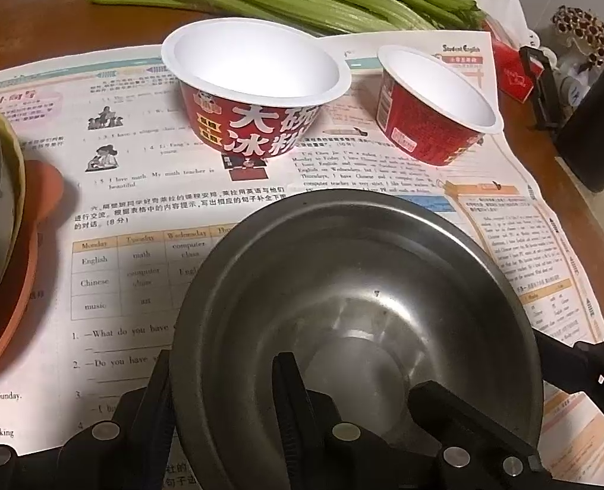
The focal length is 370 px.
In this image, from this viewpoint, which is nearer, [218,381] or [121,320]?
[218,381]

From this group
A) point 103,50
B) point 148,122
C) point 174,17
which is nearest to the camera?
point 148,122

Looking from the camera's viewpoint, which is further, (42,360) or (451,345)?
(451,345)

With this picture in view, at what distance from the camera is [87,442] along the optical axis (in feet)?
0.204

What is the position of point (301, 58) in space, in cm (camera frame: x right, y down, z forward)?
(0.4, -12.2, 22.0)

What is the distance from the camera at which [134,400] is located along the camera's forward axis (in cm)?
8.4

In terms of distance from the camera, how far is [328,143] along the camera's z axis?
23.8 cm

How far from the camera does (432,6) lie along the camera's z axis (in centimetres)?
33.7

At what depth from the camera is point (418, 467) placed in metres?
0.071

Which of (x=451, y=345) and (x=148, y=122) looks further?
(x=148, y=122)

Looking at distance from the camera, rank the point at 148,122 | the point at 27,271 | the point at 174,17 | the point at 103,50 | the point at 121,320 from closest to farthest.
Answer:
the point at 27,271
the point at 121,320
the point at 148,122
the point at 103,50
the point at 174,17

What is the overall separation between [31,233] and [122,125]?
11.1cm

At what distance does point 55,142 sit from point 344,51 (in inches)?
10.33

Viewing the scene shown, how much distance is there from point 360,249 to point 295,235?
1.27 inches

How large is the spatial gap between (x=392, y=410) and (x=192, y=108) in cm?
18.3

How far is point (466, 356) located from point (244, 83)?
0.208 m

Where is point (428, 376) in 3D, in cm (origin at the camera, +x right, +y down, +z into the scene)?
(6.0, 5.8, 15.5)

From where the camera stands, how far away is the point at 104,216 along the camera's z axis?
16.2 centimetres

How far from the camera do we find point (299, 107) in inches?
6.67

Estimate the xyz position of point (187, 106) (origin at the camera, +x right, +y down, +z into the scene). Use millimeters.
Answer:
(-63, -80, 192)

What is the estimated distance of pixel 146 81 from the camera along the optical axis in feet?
0.773

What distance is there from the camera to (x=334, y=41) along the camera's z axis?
0.309 metres

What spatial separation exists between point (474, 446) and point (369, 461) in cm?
5.0
